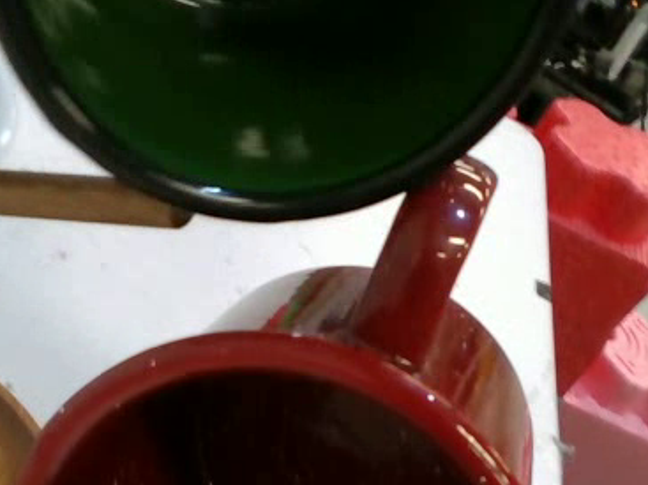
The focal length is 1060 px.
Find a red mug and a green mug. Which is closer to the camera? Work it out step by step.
Red mug: pixel (332, 438), depth ≈ 22.1 cm
Green mug: pixel (249, 85), depth ≈ 17.9 cm
Comparison: 17.9 < 22.1
Answer: green mug
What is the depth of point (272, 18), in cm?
18.5
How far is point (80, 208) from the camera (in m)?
0.211
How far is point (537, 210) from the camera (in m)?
0.658
